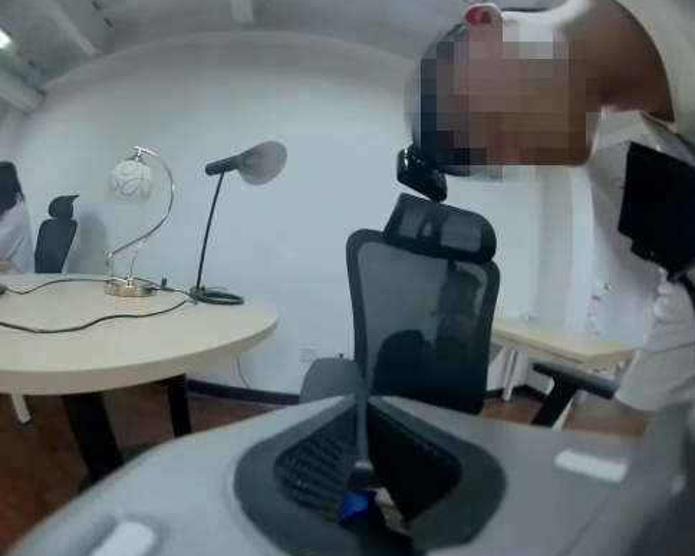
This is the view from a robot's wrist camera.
Operator: Check which of the spot at <272, 345> and the spot at <478, 187> is farther from the camera.
Robot: the spot at <478, 187>
Operator: How far away from the viewer does the spot at <487, 270> sit?
Robot: roughly 20.3 inches
Operator: Using depth, how far is the spot at <487, 270> from the spot at <478, 187>?
Robot: roughly 40.0 inches
Operator: Which of the spot at <451, 227> and the spot at <511, 311> is at the greater distance from the camera?
Robot: the spot at <511, 311>
